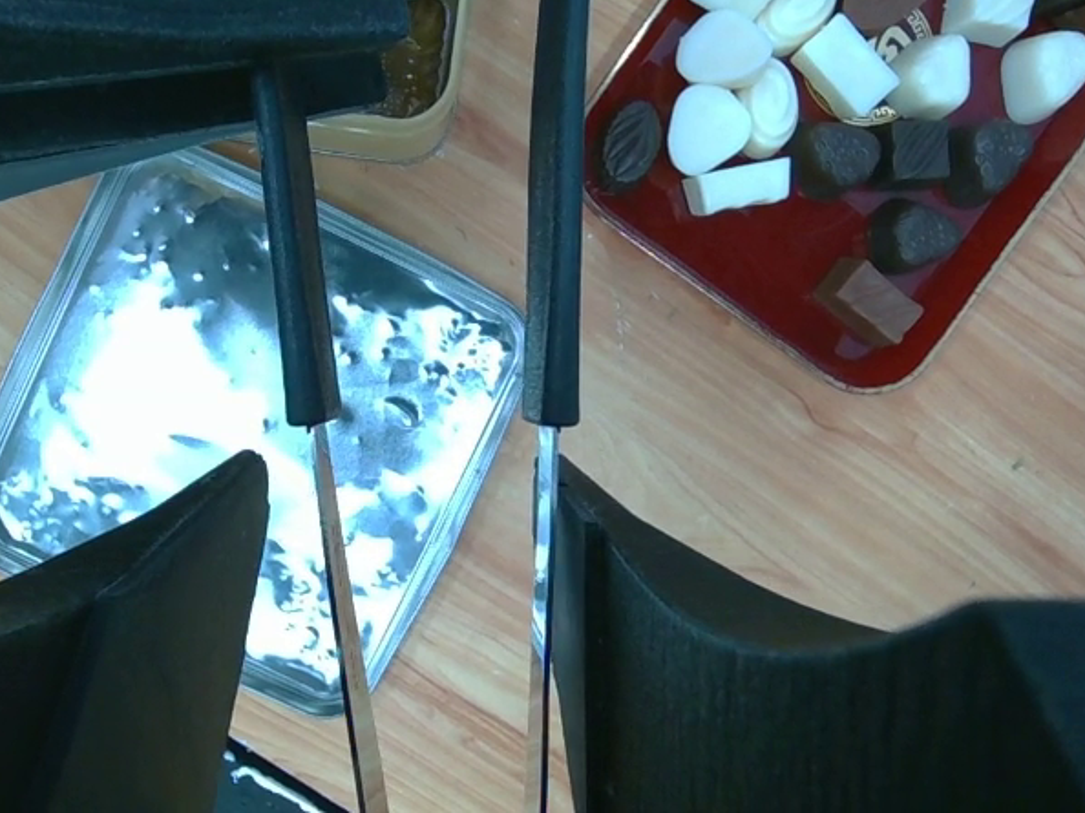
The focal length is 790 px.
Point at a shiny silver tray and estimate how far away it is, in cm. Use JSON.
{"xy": [137, 397], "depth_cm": 31.9}
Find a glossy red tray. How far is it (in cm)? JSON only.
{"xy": [757, 254], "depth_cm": 32.0}
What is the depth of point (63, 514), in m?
0.320
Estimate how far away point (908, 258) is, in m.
0.305
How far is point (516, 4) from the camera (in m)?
0.315
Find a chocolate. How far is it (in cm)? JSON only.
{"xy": [859, 296], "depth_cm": 30.6}
